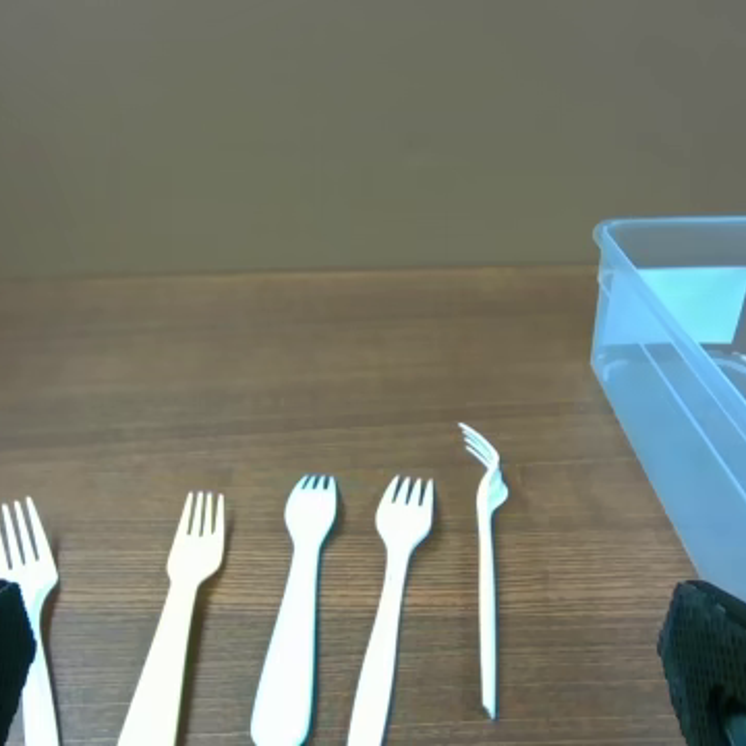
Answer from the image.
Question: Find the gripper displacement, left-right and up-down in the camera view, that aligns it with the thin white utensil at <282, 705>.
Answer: Left 0.026m; down 0.157m

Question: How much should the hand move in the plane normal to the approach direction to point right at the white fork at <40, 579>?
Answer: Left 0.148m; down 0.156m

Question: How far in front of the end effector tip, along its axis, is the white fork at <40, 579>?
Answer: 0.172m

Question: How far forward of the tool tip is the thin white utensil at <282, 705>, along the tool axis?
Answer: 0.106m

